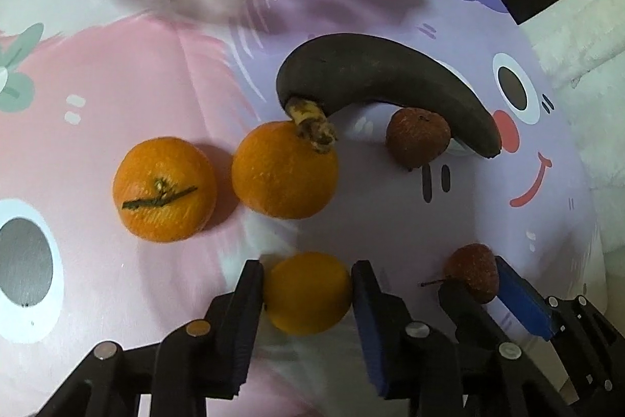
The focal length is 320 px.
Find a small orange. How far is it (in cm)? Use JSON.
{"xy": [307, 293], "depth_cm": 10.6}
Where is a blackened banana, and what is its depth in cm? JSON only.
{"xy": [386, 74], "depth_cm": 13.4}
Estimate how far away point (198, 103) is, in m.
0.136
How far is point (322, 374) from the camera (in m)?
0.129
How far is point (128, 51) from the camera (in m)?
0.130
